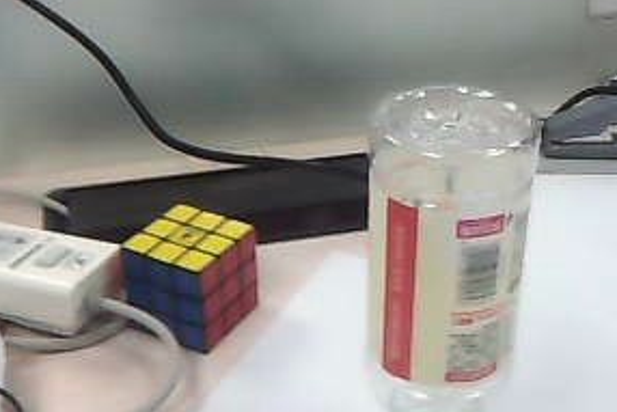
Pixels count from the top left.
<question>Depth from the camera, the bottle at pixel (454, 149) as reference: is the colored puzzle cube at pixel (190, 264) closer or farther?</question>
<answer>Farther.</answer>
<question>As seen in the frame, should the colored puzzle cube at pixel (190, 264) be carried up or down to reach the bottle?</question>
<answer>Up.</answer>
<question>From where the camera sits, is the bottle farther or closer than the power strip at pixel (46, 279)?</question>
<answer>Closer.</answer>
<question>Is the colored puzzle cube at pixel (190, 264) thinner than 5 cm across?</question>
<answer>No.</answer>
